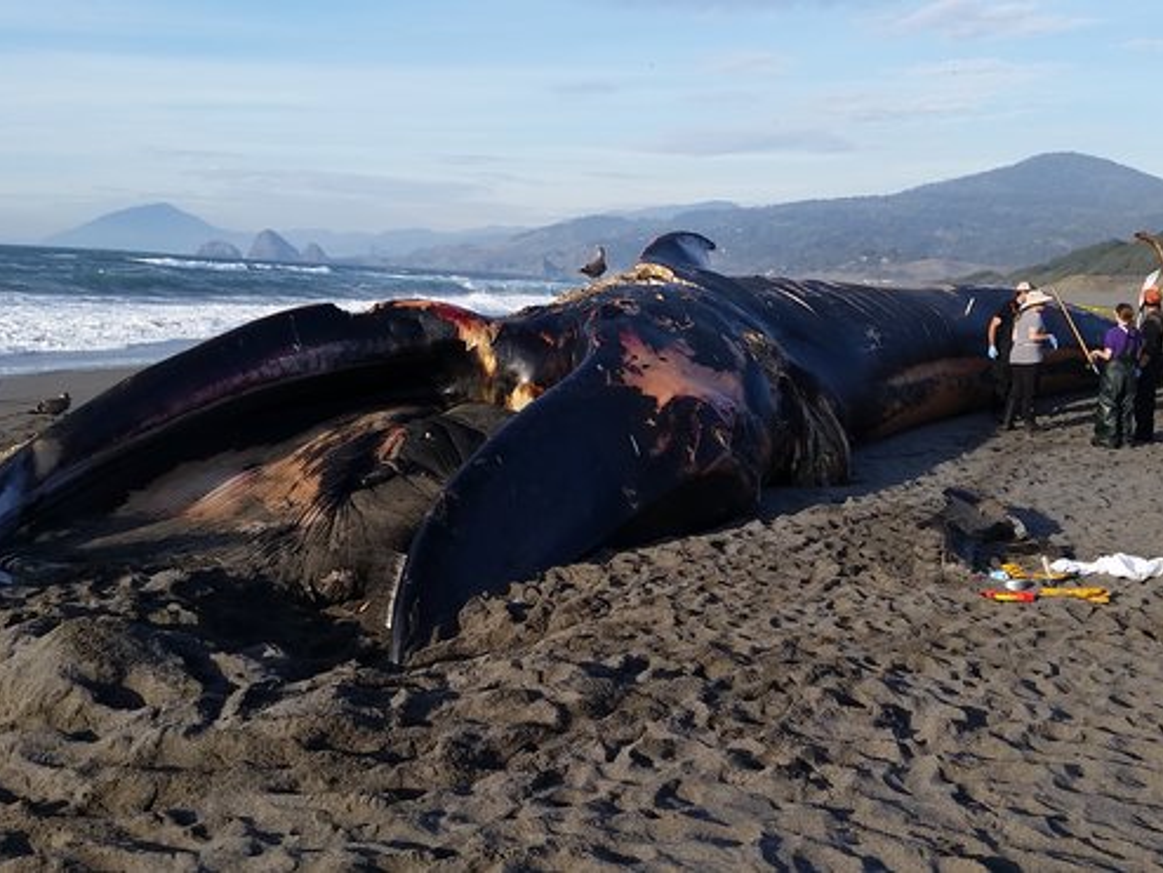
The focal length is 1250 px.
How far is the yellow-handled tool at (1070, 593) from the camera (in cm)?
580.5
